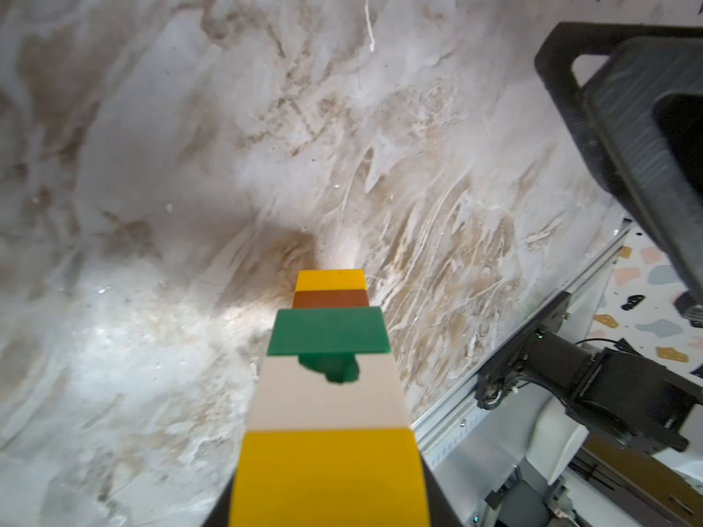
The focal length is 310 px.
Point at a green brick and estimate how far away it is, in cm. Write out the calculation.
Pixel: (307, 330)
Edges: (272, 332), (385, 330)
Span in the image = sqrt((385 - 272)**2 + (332 - 330)**2) = 113 px
Physical span ~ 3.1 cm
Depth = focal length * physical span / span in the image = 310 * 3.1 / 113 = 8.5 cm
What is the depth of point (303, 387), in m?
0.068
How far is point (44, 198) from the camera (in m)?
0.095
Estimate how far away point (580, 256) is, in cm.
42.3
